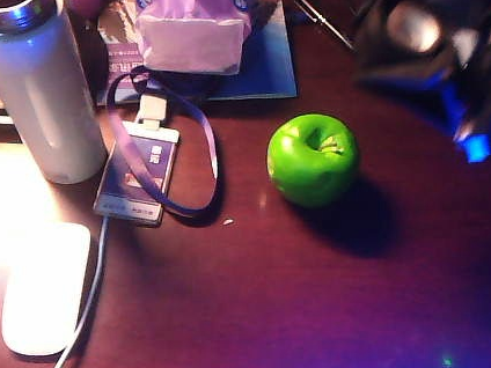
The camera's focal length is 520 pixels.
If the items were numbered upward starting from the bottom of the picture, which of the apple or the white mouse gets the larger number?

The apple.

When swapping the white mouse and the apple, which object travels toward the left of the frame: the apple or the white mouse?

The apple.

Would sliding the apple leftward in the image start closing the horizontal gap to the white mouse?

Yes.

